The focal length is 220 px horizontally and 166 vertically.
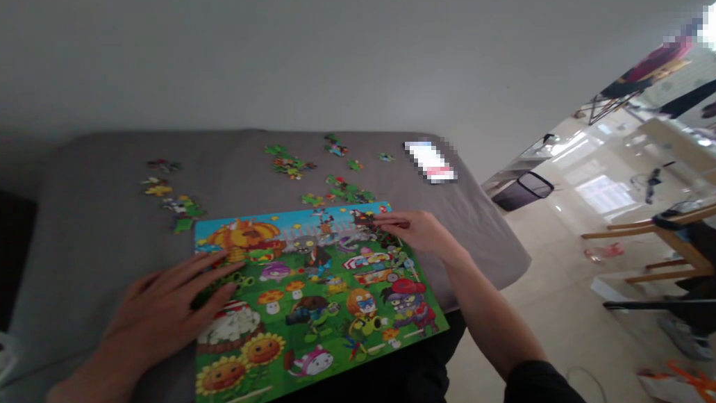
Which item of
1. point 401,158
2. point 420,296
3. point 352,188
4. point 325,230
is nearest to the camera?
point 420,296

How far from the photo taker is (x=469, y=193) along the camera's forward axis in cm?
47.6

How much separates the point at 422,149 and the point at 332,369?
55.0cm

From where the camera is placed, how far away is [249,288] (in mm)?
302

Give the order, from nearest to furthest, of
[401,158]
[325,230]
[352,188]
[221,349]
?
[221,349] < [325,230] < [352,188] < [401,158]

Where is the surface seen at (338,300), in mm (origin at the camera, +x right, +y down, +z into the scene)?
(-27, 184, 301)

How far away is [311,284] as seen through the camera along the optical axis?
31.2 centimetres

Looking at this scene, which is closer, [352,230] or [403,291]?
[403,291]

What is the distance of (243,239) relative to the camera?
347 mm

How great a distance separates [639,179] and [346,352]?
3290 millimetres

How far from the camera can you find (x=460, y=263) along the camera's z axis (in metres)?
0.273

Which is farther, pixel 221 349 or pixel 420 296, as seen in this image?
pixel 420 296

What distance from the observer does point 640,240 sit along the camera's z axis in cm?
130.0

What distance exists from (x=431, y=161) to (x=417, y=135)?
11.4 cm

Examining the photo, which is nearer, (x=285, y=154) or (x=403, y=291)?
(x=403, y=291)

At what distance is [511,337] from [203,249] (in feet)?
1.419

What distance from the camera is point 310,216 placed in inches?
15.34

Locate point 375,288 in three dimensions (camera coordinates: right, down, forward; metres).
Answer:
(0.026, 0.174, 0.317)

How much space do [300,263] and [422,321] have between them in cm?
21.0

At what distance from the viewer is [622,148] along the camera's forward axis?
245.3cm

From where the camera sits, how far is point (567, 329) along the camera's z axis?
2.800 feet

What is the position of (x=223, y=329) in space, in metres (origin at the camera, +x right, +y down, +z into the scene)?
(-0.152, 0.198, 0.268)

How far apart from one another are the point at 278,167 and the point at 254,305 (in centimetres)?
29.8
